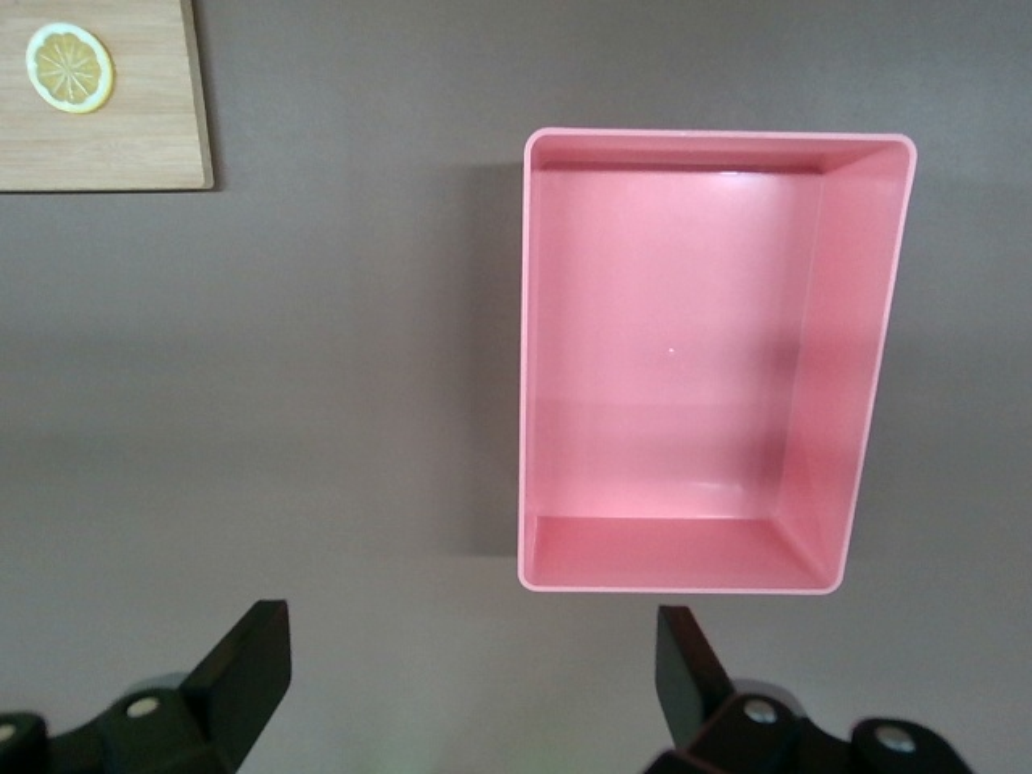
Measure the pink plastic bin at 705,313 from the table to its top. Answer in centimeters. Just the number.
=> 9.2
